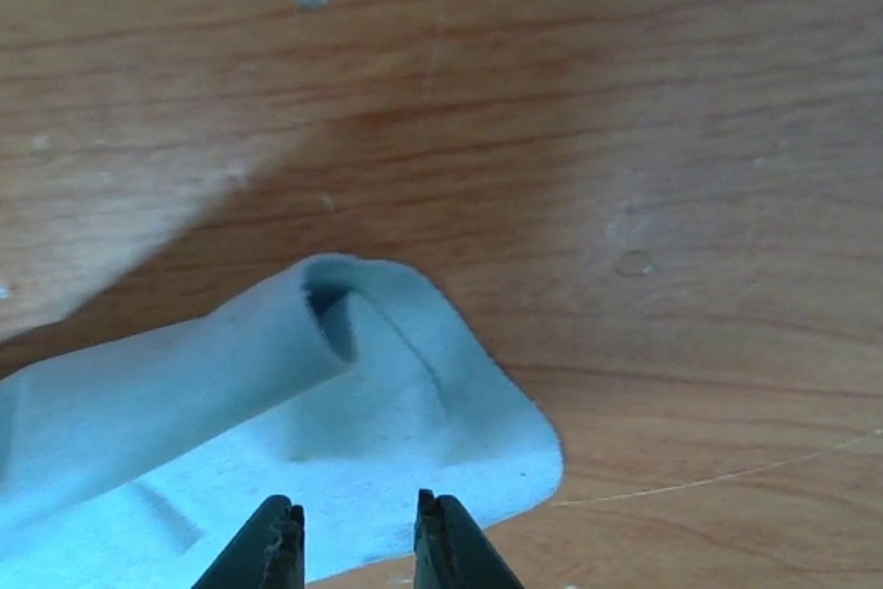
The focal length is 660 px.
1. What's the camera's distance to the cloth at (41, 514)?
9.6 centimeters
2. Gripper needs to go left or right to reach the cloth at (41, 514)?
Left
